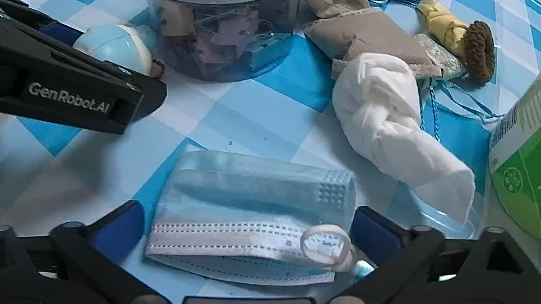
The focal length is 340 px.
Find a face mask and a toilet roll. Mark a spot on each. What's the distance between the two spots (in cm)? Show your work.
Face mask: pixel (244, 219), depth ≈ 12.3 cm
Toilet roll: pixel (530, 152), depth ≈ 13.4 cm
Offset across the image ≈ 15.5 cm
Depth offset = 13.4 − 12.3 = 1.1 cm
Distance = √(offset across the image² + depth offset²) = √(15.5² + 1.1²) = 15.5 cm
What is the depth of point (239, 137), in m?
0.183
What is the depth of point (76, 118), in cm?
10.4
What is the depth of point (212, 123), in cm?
18.8
